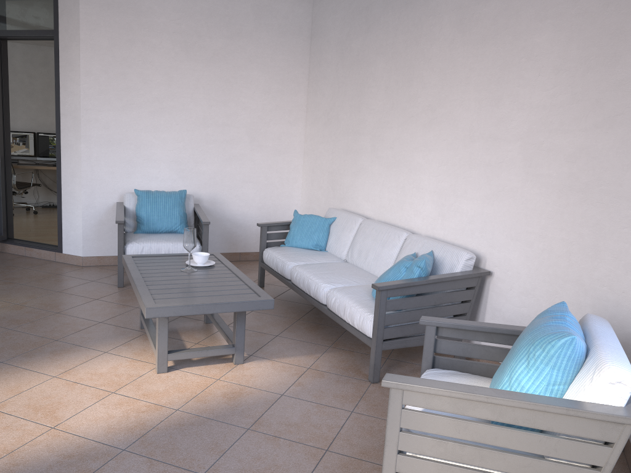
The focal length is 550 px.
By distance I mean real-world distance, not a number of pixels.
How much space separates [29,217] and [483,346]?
797 cm

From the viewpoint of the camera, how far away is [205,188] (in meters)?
5.74

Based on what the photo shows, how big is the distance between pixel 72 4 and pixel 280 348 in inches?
147

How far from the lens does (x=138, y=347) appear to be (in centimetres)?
350

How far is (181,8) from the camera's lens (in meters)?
5.31

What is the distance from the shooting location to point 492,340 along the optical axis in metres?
2.47

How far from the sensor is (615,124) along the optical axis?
8.69 feet

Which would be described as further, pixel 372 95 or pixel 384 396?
pixel 372 95

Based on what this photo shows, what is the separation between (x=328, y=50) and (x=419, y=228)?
2.37 metres

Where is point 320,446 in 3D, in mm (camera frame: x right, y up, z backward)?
(21, -967, -2511)

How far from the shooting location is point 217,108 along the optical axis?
5632mm

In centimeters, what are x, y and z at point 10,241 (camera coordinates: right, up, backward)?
(-318, -5, -569)

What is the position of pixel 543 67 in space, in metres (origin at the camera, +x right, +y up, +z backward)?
(1.27, 0.94, -3.04)

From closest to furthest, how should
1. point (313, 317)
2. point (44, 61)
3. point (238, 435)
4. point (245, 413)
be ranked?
1. point (238, 435)
2. point (245, 413)
3. point (313, 317)
4. point (44, 61)

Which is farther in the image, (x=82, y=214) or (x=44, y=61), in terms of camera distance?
(x=44, y=61)

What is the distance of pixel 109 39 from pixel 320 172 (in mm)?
2379

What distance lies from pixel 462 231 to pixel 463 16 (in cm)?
143

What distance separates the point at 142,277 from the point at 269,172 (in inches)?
111

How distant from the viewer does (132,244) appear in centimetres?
476

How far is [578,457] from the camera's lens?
168cm

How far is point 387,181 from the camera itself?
178 inches

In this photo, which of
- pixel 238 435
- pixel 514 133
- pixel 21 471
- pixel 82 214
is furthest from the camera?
pixel 82 214

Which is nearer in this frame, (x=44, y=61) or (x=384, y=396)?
(x=384, y=396)
